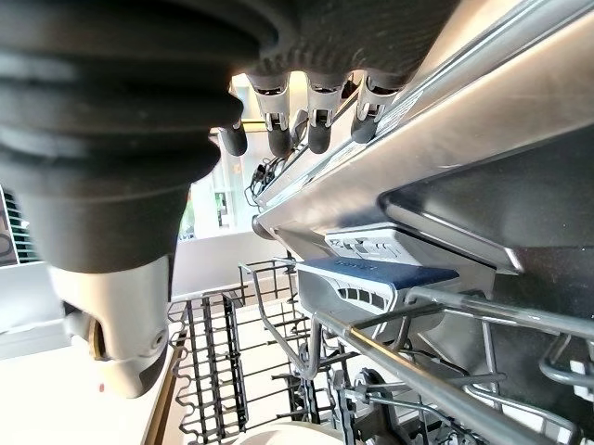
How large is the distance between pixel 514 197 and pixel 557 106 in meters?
0.047

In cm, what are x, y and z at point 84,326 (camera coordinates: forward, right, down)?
(6.3, -4.3, 2.0)

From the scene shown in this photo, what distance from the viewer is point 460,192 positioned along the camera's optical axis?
0.386 feet

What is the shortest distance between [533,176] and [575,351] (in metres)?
0.098

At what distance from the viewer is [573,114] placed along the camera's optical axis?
0.218 feet

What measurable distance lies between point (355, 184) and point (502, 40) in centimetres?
8.4

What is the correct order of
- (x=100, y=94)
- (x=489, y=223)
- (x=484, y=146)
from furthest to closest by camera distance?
(x=489, y=223), (x=484, y=146), (x=100, y=94)

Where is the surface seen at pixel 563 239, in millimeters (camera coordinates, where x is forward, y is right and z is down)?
(116, 109, 2)

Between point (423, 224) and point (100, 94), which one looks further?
point (423, 224)

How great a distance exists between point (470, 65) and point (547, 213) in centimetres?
6.5

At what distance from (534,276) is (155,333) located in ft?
0.635

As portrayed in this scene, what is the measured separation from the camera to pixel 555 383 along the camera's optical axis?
180 mm

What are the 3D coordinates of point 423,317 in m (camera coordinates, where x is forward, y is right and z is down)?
(0.122, 0.057, 0.034)

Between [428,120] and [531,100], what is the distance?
2.6cm

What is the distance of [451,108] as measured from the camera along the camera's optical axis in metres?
0.083

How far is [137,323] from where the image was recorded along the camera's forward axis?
66mm

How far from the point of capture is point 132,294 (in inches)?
2.38

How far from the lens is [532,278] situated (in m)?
0.166

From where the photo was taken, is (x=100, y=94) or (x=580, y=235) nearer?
(x=100, y=94)

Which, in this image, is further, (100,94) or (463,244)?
(463,244)

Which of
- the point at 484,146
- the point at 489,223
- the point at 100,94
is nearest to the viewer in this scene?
the point at 100,94

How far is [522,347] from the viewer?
183 mm

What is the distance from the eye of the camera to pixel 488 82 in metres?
0.072
